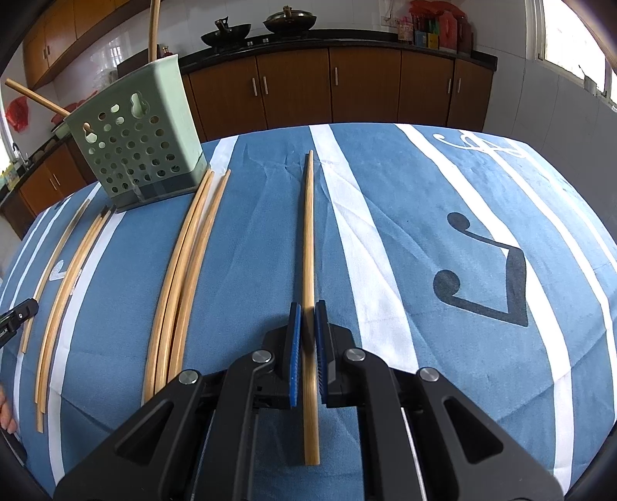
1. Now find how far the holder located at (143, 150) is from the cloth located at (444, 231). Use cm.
Approximately 28.1 cm.
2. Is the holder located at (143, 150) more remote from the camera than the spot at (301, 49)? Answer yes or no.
No.
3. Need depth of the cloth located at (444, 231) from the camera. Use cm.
Approximately 16.5 cm.
